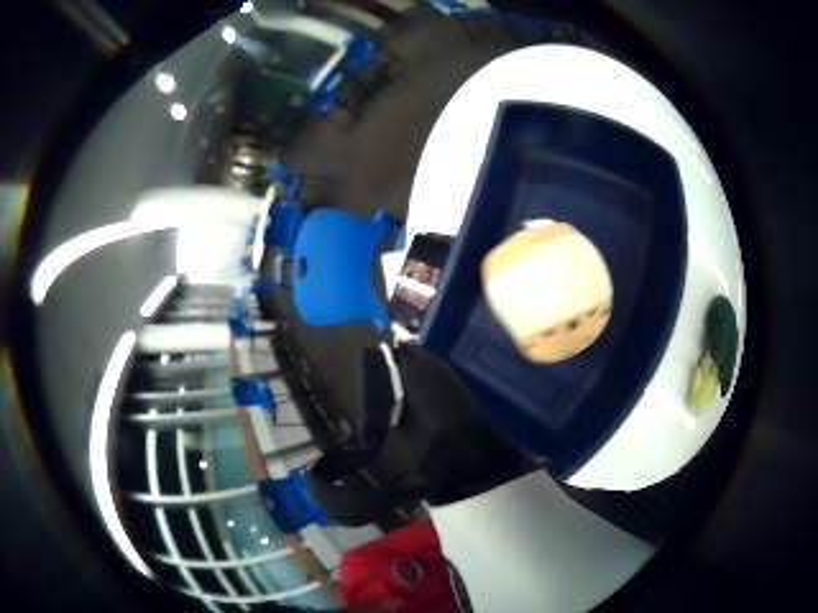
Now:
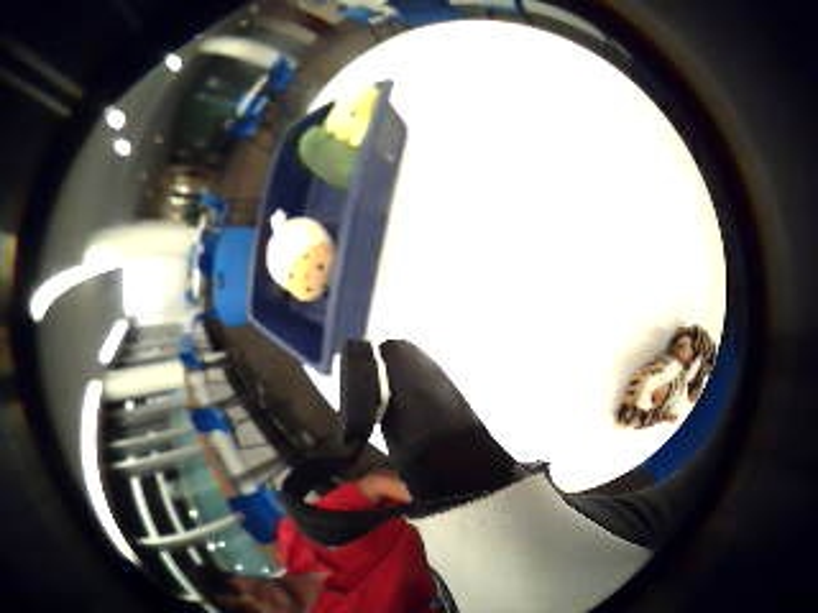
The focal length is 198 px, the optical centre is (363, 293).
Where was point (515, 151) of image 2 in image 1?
out of view
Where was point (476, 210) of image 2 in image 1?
out of view
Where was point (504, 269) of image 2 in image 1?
out of view
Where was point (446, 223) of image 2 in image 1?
out of view
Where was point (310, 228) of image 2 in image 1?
[575, 294]
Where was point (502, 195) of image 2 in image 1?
out of view
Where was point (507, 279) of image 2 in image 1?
out of view
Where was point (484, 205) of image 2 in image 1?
out of view
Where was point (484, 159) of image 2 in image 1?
out of view
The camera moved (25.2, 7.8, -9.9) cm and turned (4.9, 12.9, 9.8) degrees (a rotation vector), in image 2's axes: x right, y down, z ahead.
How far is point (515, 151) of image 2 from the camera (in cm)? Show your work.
Same point in image 1: out of view, so can't triangulate
Depth by eye ~ 17.3 cm
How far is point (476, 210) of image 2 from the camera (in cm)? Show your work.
Same point in image 1: out of view, so can't triangulate
Depth by eye ~ 21.1 cm
